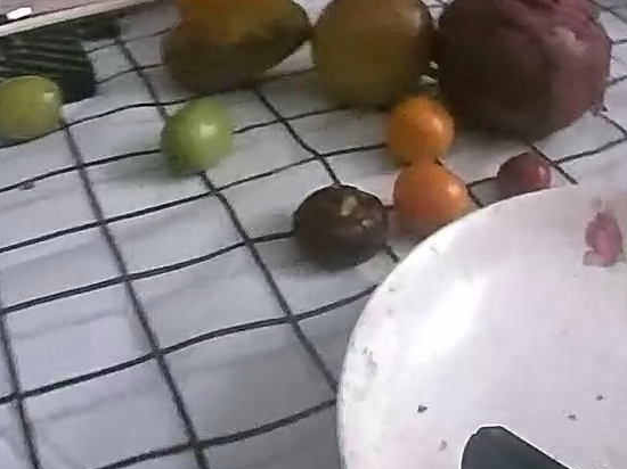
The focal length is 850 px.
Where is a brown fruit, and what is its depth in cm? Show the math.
Pixel: (373, 38)
Endpoints: (314, 46), (432, 46)
Span in the image = 432 - 314 = 118 px
True span ≈ 5.2 cm
Depth = focal length * true span / span in the image = 850 * 5.2 / 118 = 37.5 cm
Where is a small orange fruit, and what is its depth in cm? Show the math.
Pixel: (430, 197)
Endpoints: (396, 212), (459, 178)
Span in the image = sqrt((459 - 396)^2 + (212 - 178)^2) = 72 px
True span ≈ 2.7 cm
Depth = focal length * true span / span in the image = 850 * 2.7 / 72 = 31.9 cm
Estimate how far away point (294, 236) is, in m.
0.310
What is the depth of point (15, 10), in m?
0.461
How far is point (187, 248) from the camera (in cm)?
31.1
